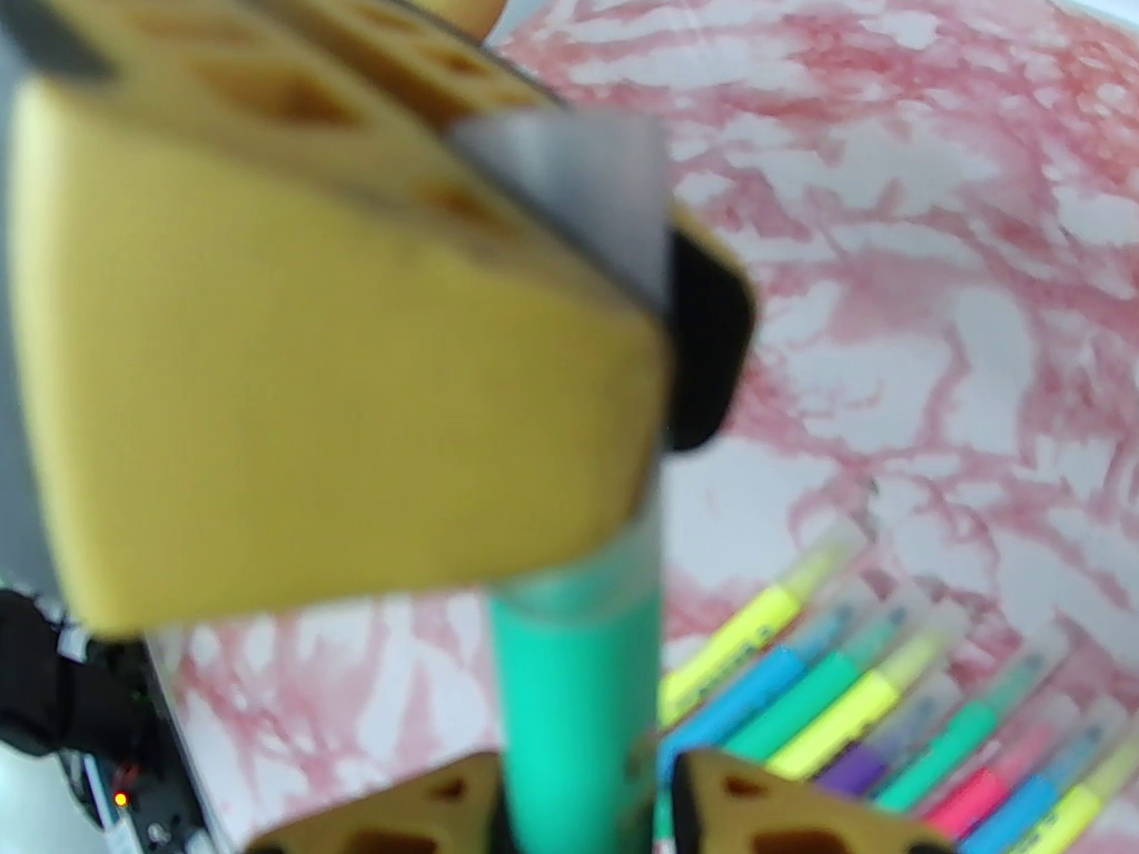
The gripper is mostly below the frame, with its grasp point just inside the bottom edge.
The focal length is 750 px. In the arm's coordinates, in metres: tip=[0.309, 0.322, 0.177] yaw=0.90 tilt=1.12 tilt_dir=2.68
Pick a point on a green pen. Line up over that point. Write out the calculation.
Green pen: pixel (1019, 678)
Spot straight below the gripper: (611, 792)
Gap right in the image ≈ 0.079 m
Gap up in the image ≈ 0.034 m
Image right, in the arm's axes = (cos(yaw), sin(yaw)) = (cos(0.90), sin(0.90)) = (0.622, 0.783)
Image up, in the arm's axes = (-sin(yaw), cos(yaw)) = (-0.783, 0.622)
Move = gap right × image right + gap up × image up = 0.079 × (0.622, 0.783) + 0.034 × (-0.783, 0.622) = (0.023, 0.083) m
New position = tip + move = (0.309, 0.322) + (0.023, 0.083) = (0.332, 0.405) m
Distance to move = √(0.023² + 0.083²) = 0.086 m
Already lined up (within 0.02 m)? 0.086 ≥ 0.02, so no
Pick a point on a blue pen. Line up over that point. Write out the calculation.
Blue pen: pixel (1003, 830)
Spot straight below the gripper: (611, 792)
Gap right in the image ≈ 0.068 m
Gap up in the image ≈ -0.016 m
Image right, in the arm's axes = (cos(yaw), sin(yaw)) = (cos(0.90), sin(0.90)) = (0.622, 0.783)
Image up, in the arm's axes = (-sin(yaw), cos(yaw)) = (-0.783, 0.622)
Move = gap right × image right + gap up × image up = 0.068 × (0.622, 0.783) + (-0.016) × (-0.783, 0.622) = (0.055, 0.043) m
New position = tip + move = (0.309, 0.322) + (0.055, 0.043) = (0.364, 0.365) m
Distance to move = √(0.055² + 0.043²) = 0.070 m
Already lined up (within 0.02 m)? 0.070 ≥ 0.02, so no
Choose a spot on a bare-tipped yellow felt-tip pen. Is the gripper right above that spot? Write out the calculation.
Bare-tipped yellow felt-tip pen: pixel (845, 540)
Spot straight below the gripper: (611, 792)
Gap right in the image ≈ 0.026 m
Gap up in the image ≈ 0.100 m
Image right, in the arm's axes = (cos(yaw), sin(yaw)) = (cos(0.90), sin(0.90)) = (0.622, 0.783)
Image up, in the arm's axes = (-sin(yaw), cos(yaw)) = (-0.783, 0.622)
Move = gap right × image right + gap up × image up = 0.026 × (0.622, 0.783) + 0.100 × (-0.783, 0.622) = (-0.062, 0.083) m
New position = tip + move = (0.309, 0.322) + (-0.062, 0.083) = (0.247, 0.405) m
Distance to move = √((-0.062)² + 0.083²) = 0.104 m
Lined up (within 0.02 m)? 0.104 ≥ 0.02, so no
